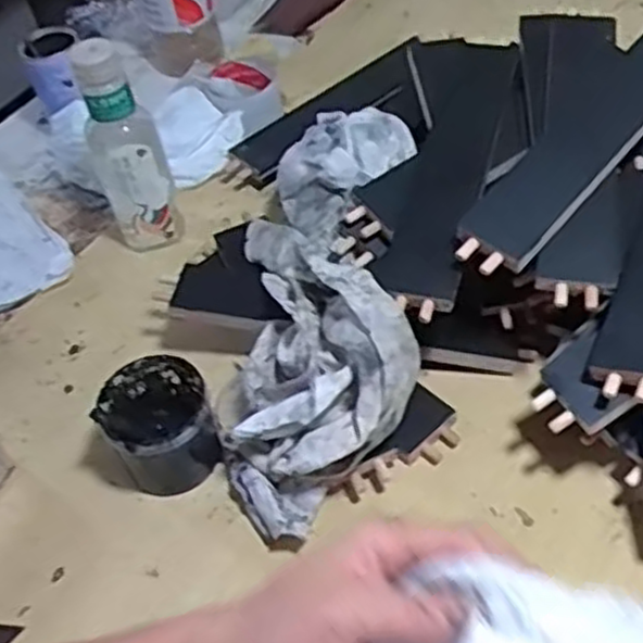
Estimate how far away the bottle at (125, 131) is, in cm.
73.2
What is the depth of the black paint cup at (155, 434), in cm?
61.7
